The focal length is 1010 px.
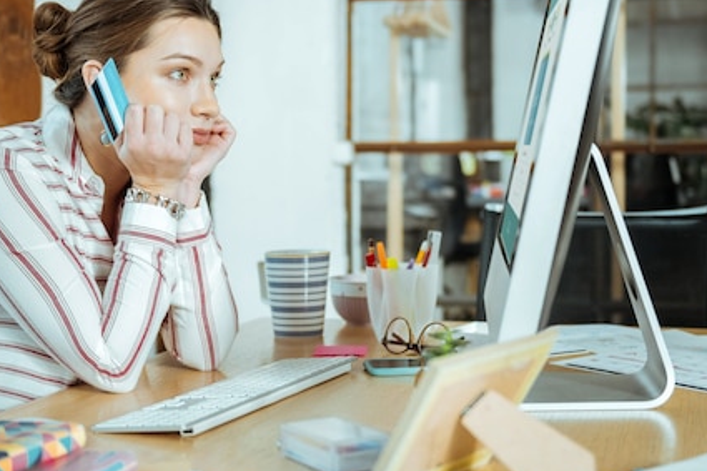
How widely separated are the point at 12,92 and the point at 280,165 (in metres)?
0.80

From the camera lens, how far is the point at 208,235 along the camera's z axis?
147 cm

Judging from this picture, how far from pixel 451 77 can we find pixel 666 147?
629 mm

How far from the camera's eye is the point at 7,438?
0.73 m

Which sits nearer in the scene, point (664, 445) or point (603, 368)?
point (664, 445)

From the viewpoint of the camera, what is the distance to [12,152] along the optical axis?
1.29 m

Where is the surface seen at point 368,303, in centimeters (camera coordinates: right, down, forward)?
(2, 10, 148)

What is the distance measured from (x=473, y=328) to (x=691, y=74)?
1.50 metres

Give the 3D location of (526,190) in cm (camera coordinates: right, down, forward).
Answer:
(15, -4, 87)

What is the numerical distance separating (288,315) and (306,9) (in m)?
1.64

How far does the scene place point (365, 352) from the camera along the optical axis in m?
1.34

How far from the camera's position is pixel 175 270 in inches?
53.3

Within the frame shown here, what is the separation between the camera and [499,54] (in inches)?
113

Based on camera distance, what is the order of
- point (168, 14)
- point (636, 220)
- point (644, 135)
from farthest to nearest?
point (644, 135)
point (636, 220)
point (168, 14)

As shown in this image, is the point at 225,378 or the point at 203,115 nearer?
the point at 225,378

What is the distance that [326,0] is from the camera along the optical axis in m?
2.93

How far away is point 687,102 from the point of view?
2746 millimetres

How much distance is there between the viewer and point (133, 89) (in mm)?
1448

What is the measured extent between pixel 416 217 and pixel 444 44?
1.68ft

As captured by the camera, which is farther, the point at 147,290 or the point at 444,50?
the point at 444,50

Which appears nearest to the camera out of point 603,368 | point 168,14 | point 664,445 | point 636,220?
point 664,445

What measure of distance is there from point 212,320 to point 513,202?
49 centimetres

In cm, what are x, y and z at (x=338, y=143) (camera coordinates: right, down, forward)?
(-4, -27, 296)
